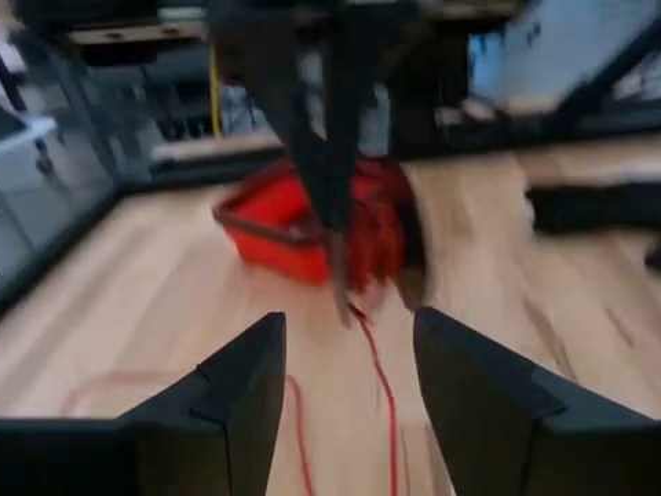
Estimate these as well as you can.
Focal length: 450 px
**Question:** What's the distance from my viewpoint to the point at (114,302) (inches)?
**Answer:** 14.4

**Question:** If I'm looking through this camera, how far away is the point at (544,168) (inches)?
**Answer:** 16.8

**Question:** Now find how far the point at (517,105) is from the point at (218,382). Report lengths in inches.
**Answer:** 23.4

**Question:** Which object has the greater depth, the point at (517,105) or the point at (218,382)?
**Answer:** point at (517,105)

**Question:** the depth at the point at (299,132) (inches)?
**Answer:** 6.2

**Question:** Is the distance from the camera to the point at (121,193) greater than the distance to the point at (70,94)?
**Answer:** No.

